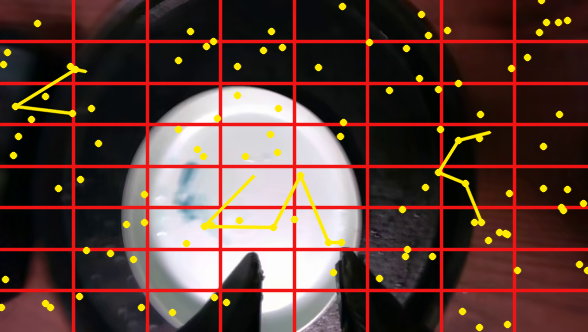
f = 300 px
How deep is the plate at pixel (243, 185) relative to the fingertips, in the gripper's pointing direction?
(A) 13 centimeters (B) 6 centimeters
A
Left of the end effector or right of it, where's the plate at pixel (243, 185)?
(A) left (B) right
A
